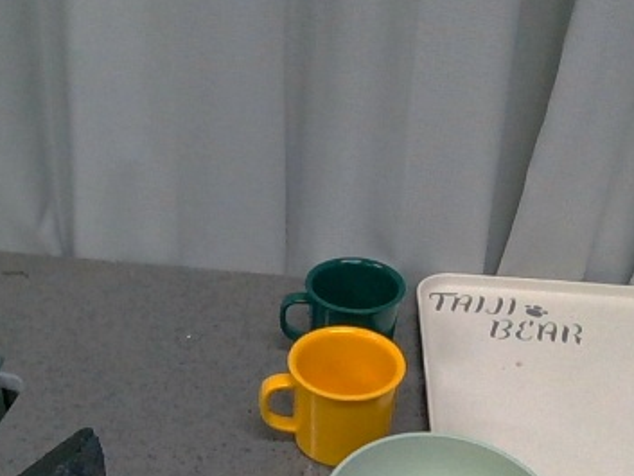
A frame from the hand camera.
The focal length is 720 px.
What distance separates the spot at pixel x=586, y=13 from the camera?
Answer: about 0.560 m
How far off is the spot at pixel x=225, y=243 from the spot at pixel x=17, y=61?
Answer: about 0.236 m
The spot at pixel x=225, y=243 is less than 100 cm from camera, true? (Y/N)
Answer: Y
